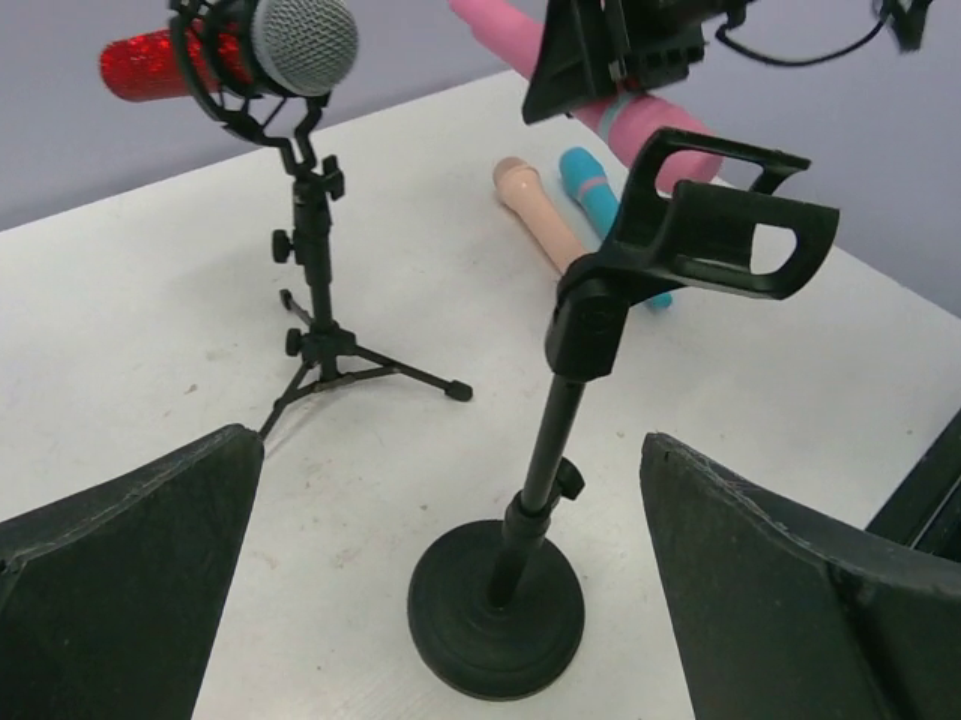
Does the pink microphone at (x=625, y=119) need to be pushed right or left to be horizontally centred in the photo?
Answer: left
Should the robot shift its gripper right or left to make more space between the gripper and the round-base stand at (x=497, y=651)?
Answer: left
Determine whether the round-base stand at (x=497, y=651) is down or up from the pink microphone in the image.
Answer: down
